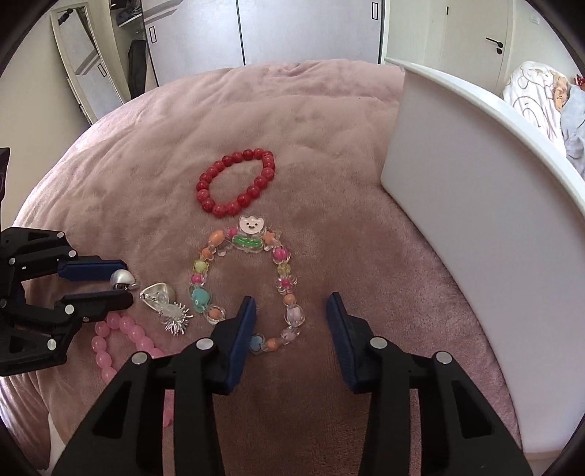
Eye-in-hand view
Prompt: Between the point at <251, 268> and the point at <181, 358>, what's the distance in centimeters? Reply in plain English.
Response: The distance is about 7.0 cm.

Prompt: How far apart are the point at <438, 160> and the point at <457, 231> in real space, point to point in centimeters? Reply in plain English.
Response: It's about 4.1 cm.

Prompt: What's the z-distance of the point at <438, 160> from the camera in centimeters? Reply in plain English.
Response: Its depth is about 9.8 cm.

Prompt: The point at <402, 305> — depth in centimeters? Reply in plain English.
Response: Close to 11.0 cm.

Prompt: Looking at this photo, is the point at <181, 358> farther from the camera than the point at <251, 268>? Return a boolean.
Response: false

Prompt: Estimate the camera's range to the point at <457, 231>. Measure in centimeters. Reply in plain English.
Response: About 10.3 cm.

